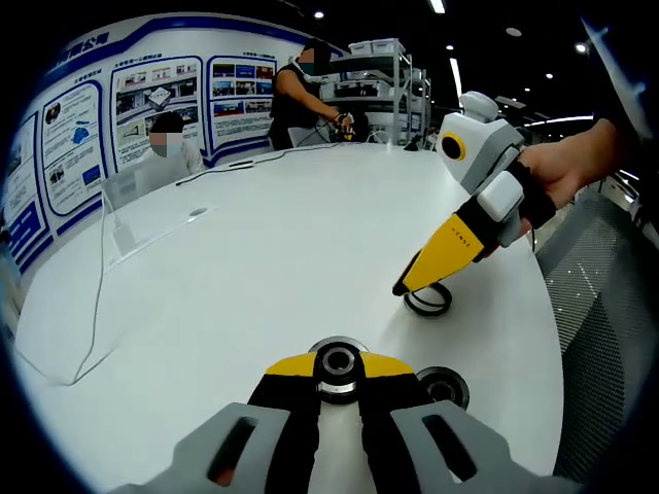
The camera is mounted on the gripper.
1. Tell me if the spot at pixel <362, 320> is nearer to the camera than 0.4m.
Yes
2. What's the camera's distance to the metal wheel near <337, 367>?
0.123m
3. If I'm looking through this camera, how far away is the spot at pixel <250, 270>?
0.227m
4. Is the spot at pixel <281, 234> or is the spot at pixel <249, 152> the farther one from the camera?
The spot at pixel <249, 152>
